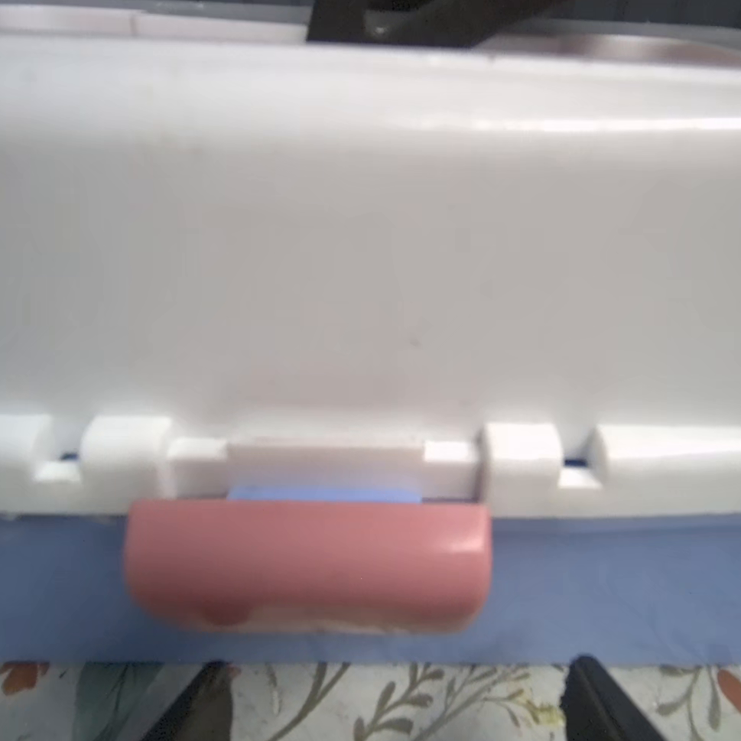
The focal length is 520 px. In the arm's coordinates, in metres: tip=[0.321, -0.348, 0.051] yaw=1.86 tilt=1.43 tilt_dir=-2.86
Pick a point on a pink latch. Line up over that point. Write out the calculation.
Pink latch: at (307, 570)
Going straight down, the gripper lands at: (394, 691)
Error right in the picture ≈ -0.013 m
Error up in the picture ≈ -0.001 m
Picture right, in the arm's axes = (cos(yaw), sin(yaw)) = (cos(1.86), sin(1.86)) = (-0.285, 0.958)
Picture up, in the arm's axes = (-sin(yaw), cos(yaw)) = (-0.958, -0.285)
Move = error right × picture right + error up × picture up = -0.013 × (-0.285, 0.958) + (-0.001) × (-0.958, -0.285) = (0.005, -0.012) m
Goal = tip + move = (0.321, -0.348) + (0.005, -0.012) = (0.326, -0.360) m
Length of the move = √(0.005² + (-0.012)²) = 0.013 m
Lined up to begin with (within 0.02 m)? 0.013 < 0.02, so yes
